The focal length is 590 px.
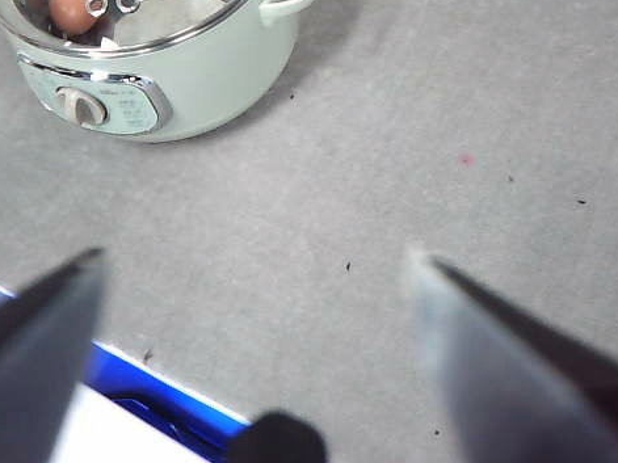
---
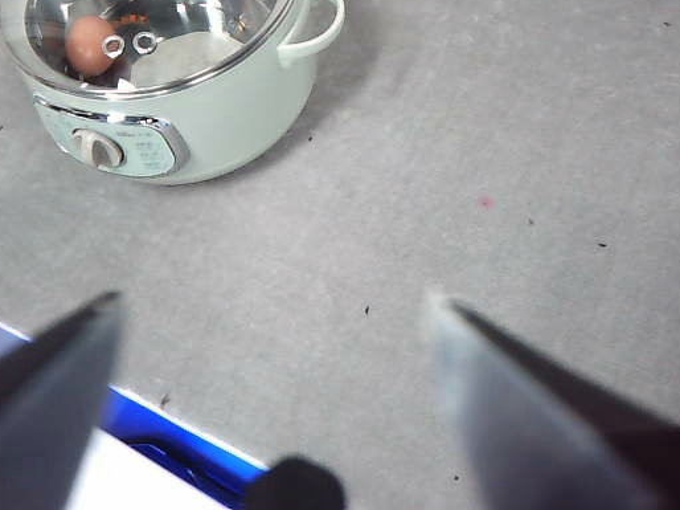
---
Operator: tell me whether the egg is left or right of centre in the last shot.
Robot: left
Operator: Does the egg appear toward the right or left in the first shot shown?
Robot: left
